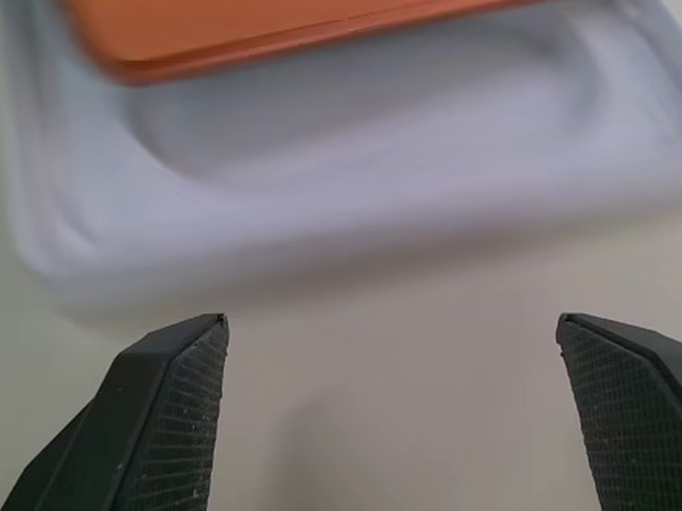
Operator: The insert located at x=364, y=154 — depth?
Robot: 0.166 m
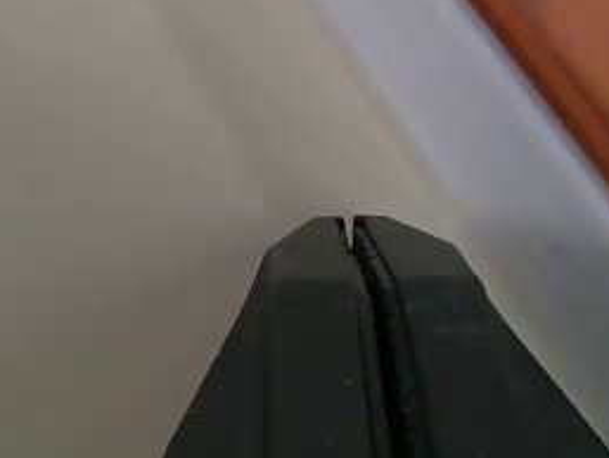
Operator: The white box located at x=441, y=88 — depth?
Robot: 0.114 m
